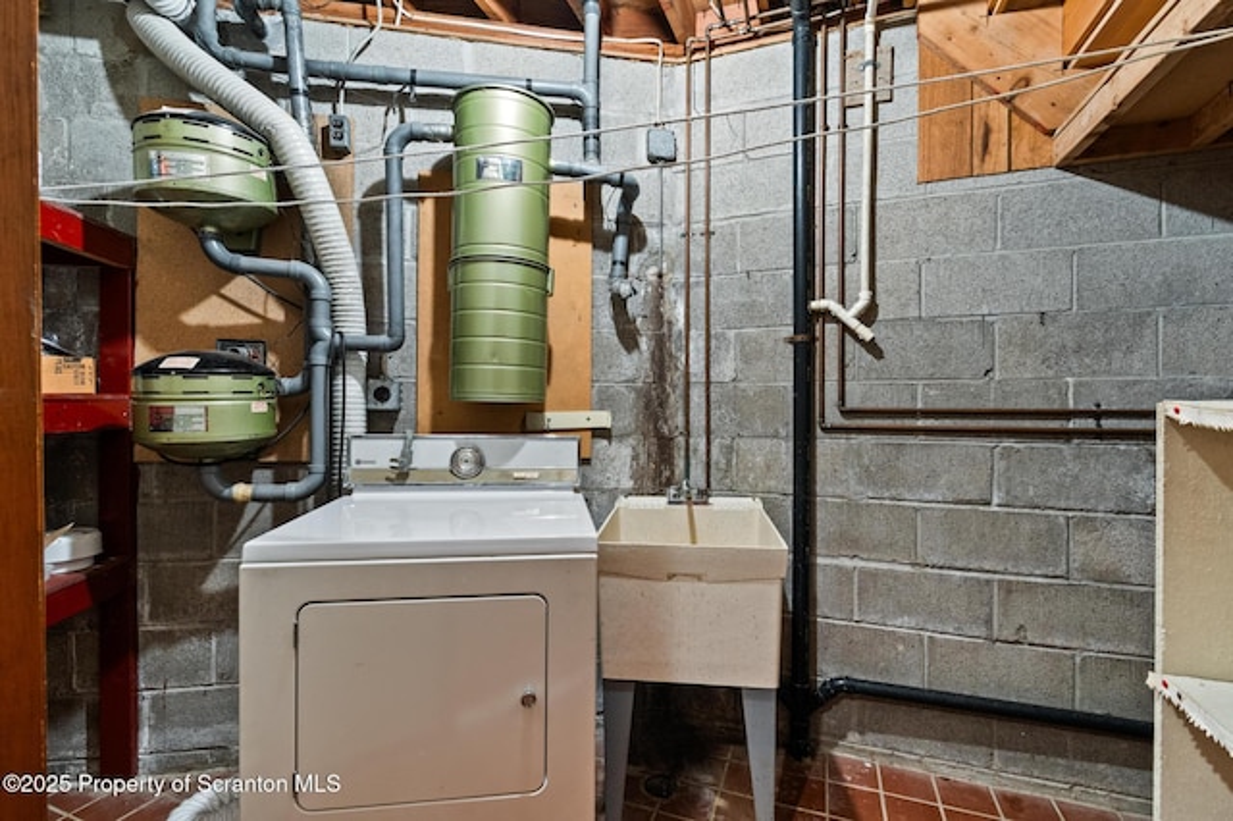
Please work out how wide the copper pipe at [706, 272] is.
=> 0.02 meters.
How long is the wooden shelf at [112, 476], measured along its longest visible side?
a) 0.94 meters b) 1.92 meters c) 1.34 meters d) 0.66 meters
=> c
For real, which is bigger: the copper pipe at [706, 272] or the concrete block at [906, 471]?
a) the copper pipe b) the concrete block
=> a
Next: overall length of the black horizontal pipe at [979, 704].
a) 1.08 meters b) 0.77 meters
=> b
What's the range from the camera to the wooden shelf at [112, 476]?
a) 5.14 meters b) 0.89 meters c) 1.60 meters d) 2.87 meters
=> c
